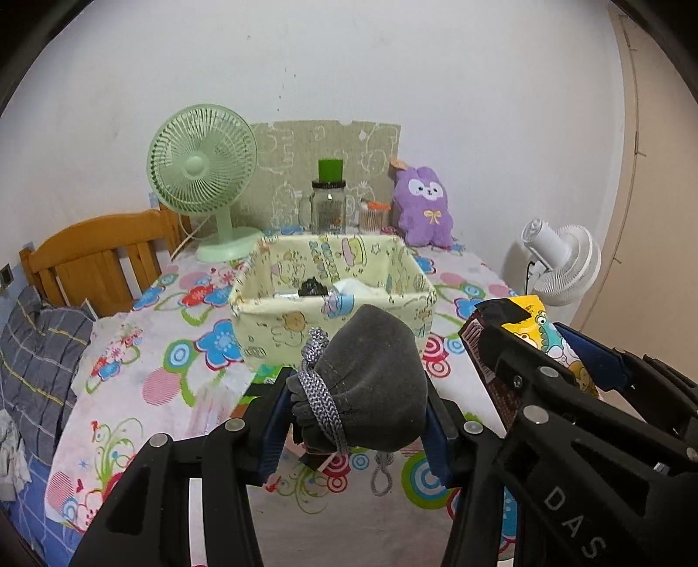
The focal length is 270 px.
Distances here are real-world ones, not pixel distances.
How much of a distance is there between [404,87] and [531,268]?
62.1 cm

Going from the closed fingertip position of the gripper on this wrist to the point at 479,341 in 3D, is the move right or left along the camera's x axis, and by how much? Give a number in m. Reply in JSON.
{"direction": "right", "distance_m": 0.059}

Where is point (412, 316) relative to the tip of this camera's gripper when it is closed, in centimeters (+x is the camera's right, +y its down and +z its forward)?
(5.8, -2.3, 11.9)

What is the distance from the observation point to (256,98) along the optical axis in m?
0.47

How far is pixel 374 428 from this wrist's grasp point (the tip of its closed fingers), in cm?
4.6

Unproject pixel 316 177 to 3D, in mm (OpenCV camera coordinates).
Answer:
(-86, -316, 612)

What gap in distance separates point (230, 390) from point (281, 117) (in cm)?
59.6

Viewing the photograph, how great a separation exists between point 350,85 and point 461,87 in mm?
300

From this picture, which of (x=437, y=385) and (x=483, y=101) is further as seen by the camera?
(x=483, y=101)

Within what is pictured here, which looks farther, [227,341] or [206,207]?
[206,207]

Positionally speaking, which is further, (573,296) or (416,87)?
(573,296)

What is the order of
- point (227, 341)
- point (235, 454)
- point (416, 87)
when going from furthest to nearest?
point (416, 87) → point (227, 341) → point (235, 454)

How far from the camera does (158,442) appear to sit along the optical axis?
57mm

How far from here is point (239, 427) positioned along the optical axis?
2.80 inches

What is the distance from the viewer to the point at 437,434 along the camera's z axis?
75 millimetres

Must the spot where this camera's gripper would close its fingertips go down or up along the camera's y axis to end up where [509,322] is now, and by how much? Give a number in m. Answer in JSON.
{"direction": "up", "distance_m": 0.026}

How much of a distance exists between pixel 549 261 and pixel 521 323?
0.75 meters

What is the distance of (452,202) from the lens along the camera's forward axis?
27.26 inches

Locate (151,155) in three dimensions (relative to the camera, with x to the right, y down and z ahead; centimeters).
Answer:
(-35.8, -26.7, 32.4)

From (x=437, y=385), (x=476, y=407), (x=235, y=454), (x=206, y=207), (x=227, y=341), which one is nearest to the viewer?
(x=235, y=454)

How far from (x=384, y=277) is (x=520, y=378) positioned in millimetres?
315

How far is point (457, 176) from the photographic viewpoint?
65.0cm

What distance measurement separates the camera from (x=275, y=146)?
550mm

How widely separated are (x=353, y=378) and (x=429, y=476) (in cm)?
16.6

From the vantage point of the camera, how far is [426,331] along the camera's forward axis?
0.27m

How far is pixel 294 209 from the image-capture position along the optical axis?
2.133 ft

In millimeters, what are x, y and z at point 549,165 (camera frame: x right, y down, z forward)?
(670, -473, 635)
